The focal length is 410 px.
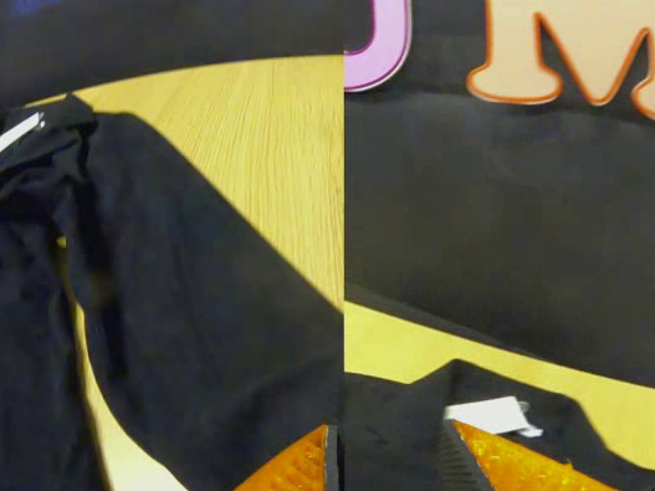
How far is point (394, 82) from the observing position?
1.695 ft

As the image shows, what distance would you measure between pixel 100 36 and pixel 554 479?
3.169 ft

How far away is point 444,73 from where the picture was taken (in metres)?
0.49

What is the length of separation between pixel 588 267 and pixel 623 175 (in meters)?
0.16

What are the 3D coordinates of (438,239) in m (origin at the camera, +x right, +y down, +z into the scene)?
(0.155, -0.013, 0.560)

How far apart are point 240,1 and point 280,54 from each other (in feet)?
0.45

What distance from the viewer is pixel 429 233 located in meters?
0.56

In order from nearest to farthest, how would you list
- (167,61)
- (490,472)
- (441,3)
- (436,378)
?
(490,472)
(436,378)
(441,3)
(167,61)

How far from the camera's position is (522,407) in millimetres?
301

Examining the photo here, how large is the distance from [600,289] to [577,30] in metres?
0.40

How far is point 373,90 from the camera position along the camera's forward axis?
0.53 m

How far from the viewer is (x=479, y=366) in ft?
1.15

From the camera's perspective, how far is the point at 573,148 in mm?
461

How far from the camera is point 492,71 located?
45.6 cm

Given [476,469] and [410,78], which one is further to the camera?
[410,78]

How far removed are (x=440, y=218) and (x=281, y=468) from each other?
49.8 cm

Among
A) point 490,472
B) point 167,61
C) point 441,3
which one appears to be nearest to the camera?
point 490,472

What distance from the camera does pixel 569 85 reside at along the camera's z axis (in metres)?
0.42

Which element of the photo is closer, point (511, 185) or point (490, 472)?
point (490, 472)

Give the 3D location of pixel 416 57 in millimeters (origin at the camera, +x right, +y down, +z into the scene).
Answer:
(118, -293, 498)

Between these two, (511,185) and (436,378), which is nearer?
(436,378)

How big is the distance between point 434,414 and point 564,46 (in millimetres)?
499

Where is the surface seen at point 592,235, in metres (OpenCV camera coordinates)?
(0.363, -0.027, 0.483)
